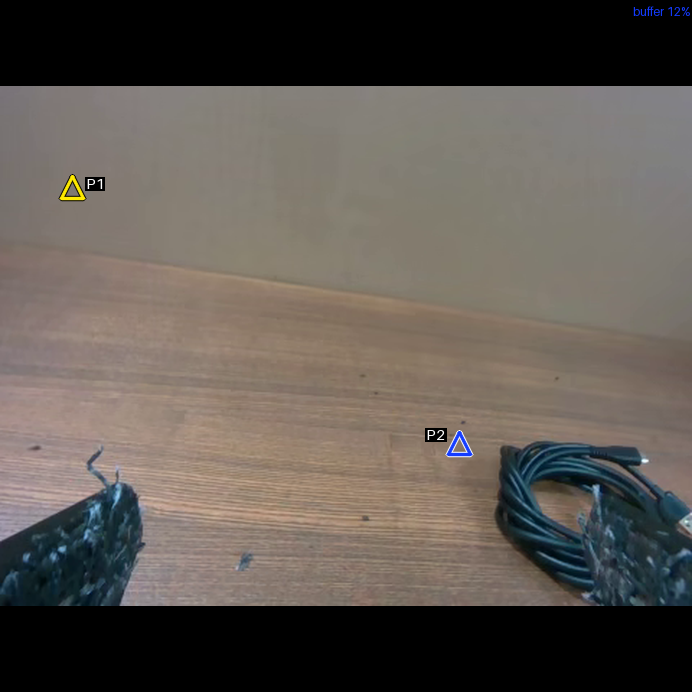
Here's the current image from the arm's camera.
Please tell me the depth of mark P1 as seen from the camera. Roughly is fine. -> Around 56 cm.
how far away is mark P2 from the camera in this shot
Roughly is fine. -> Around 39 cm.
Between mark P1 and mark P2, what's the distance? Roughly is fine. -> Around 52 cm.
